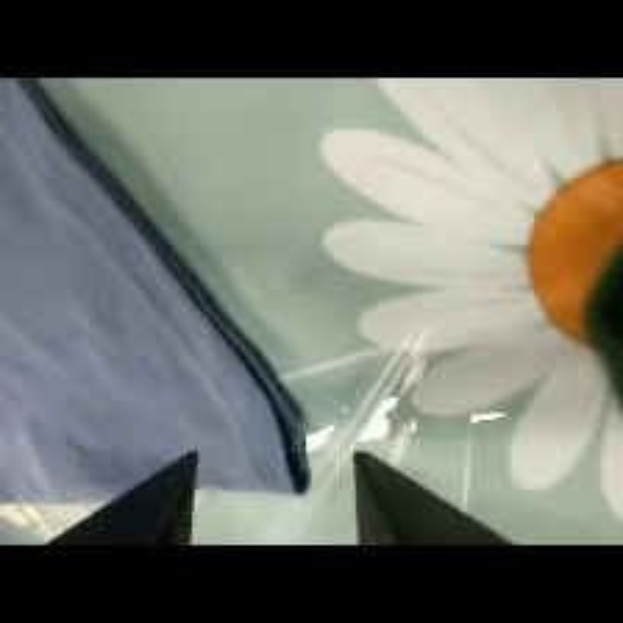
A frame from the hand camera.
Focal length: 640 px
Question: which is deeper pixel x=137, y=215 or pixel x=579, y=209
Answer: pixel x=137, y=215

Question: What's the camera depth reading for pixel x=493, y=251? Roughly is fine.
Answer: 14 centimetres

Question: depth check: pixel x=504, y=126 vs pixel x=232, y=357, which is farther
Answer: pixel x=232, y=357

Question: How far is pixel x=137, y=215 located from pixel x=418, y=407? Roughly is fine.
Answer: 10 centimetres

Question: In this photo, does pixel x=429, y=451 lie less than 40 centimetres from the point the shot was taken from? Reply YES or NO.
Answer: YES

Question: What depth does the camera see pixel x=418, y=407 at? Roughly is fine.
Answer: 18 centimetres

